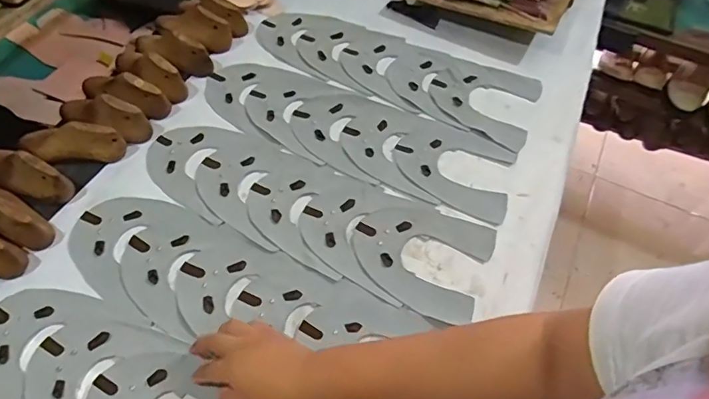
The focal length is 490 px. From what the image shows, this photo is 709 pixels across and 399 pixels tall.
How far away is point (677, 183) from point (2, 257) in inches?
73.70

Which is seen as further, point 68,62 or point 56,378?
point 68,62

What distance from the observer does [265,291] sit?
0.568 m

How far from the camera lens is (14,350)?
496mm

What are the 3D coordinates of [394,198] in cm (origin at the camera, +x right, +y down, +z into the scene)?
(5.3, -0.1, 66.1)

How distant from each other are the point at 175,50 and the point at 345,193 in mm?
345

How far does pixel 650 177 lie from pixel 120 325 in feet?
5.617

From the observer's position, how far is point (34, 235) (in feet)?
1.819

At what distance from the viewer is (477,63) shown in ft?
2.769

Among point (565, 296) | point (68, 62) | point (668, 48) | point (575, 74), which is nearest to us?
point (575, 74)

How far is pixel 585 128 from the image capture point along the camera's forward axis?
161.3cm

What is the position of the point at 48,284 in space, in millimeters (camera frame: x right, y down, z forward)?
(-351, 98, 543)

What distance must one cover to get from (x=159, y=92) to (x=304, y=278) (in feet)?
1.115

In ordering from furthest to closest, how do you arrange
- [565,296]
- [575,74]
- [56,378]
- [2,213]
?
[565,296] → [575,74] → [2,213] → [56,378]

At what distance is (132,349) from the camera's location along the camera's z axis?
1.672 ft

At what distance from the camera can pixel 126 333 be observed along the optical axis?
51.9cm

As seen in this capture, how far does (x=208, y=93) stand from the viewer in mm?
752

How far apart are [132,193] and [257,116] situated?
0.691 ft

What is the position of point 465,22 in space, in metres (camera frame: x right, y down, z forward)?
(0.193, -0.309, 0.885)

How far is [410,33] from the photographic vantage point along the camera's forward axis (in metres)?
0.870

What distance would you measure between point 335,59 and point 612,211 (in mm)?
1257

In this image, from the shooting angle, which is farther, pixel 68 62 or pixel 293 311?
pixel 68 62

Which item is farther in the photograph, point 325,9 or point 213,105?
point 325,9
